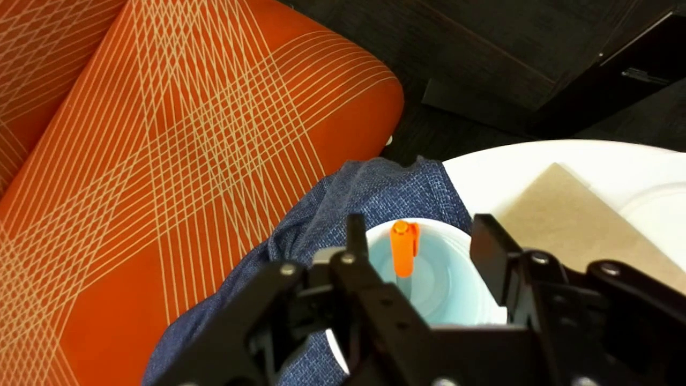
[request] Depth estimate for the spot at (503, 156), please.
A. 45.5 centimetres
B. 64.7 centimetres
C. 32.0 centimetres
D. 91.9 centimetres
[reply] C
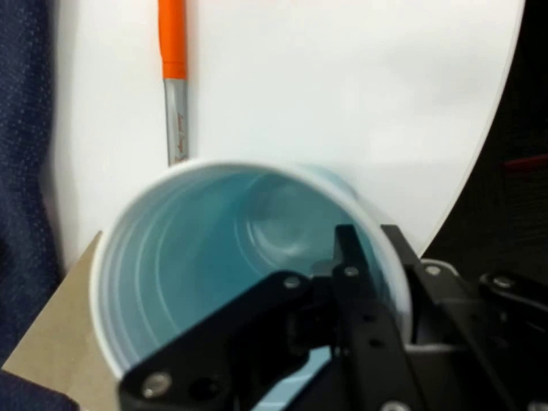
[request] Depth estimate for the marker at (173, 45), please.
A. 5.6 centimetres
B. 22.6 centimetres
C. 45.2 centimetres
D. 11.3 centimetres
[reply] B
